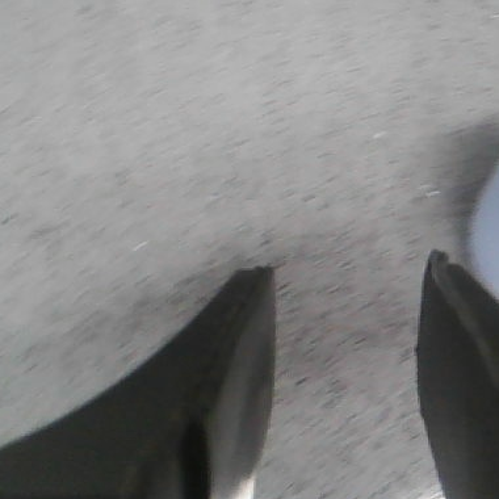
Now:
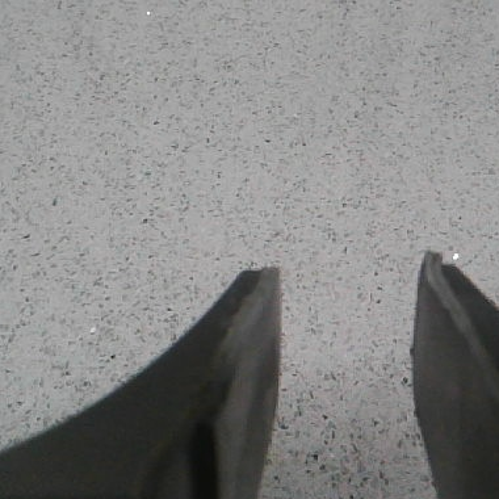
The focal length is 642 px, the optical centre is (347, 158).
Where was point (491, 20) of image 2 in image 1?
[264, 204]
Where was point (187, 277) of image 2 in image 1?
out of view
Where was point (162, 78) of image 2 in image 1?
out of view
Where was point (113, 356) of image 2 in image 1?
out of view
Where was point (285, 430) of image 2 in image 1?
out of view
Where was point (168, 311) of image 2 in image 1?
out of view
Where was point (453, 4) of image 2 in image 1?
[208, 188]
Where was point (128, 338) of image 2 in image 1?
out of view
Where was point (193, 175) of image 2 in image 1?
out of view
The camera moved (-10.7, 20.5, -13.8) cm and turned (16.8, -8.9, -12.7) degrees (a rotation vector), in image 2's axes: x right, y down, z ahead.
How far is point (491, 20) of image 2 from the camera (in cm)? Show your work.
Same point in image 1: (264, 204)
Lens distortion: small
Without the rotation = (264, 204) rotated by (-16.8, 8.9, 12.7) degrees = (332, 391)
Parallax in y = 391 - 20 = 371 px
Pixels from centre = 391 - 158 = 233 px
Depth = (focal length · move down - pixels from centre · move ahead) / parallax = (642 · 20.5 - 233 · (-13.8)) / 371 = (13161 - (-3215.4)) / 371 = 16376.4 / 371 = 44.1 cm
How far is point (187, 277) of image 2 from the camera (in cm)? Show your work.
Same point in image 1: out of view, so can't triangulate
Estimated depth ≈ 31.7 cm
